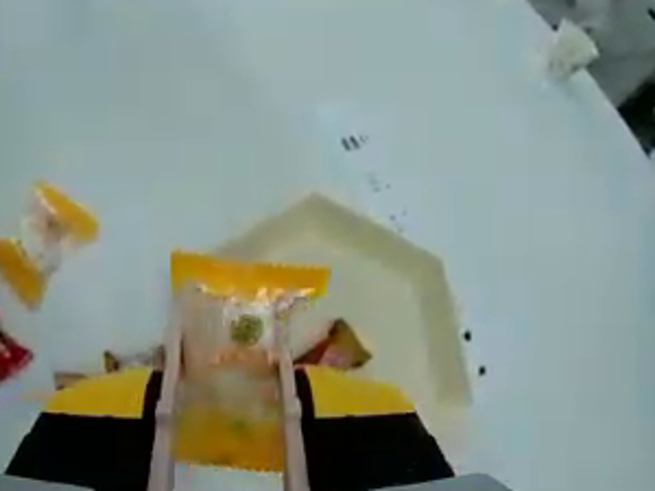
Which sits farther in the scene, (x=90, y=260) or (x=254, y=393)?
(x=90, y=260)

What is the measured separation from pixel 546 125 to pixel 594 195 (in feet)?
0.376

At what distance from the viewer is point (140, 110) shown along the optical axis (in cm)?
34.0

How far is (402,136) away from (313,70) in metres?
0.109

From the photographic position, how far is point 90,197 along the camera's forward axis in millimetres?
296

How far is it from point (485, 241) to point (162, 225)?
0.954ft

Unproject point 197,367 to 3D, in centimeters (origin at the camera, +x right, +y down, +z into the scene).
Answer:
(-3.5, 3.5, 12.4)

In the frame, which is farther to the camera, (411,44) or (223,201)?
(411,44)

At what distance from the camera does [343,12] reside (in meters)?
0.497

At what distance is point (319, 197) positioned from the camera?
1.082 ft

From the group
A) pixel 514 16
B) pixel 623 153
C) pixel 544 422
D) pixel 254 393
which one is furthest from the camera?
pixel 514 16

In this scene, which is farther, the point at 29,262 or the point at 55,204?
the point at 55,204

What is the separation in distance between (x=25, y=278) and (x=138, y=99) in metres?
0.179

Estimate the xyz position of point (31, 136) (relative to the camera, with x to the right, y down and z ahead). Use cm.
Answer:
(-22.4, -7.7, 29.3)

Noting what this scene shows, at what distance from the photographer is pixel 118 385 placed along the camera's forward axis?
95 mm

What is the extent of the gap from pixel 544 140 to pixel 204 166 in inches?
17.07

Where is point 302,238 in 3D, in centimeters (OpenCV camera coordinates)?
(-1.8, -0.5, 34.0)

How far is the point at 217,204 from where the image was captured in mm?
335

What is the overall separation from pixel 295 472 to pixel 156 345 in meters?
0.226

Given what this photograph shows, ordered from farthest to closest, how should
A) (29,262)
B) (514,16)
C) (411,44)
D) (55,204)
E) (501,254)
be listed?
(514,16) > (411,44) > (501,254) > (55,204) > (29,262)

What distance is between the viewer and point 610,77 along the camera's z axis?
6.539 feet

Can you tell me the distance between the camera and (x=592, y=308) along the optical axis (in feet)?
1.488

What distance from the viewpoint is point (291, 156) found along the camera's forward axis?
0.379 m
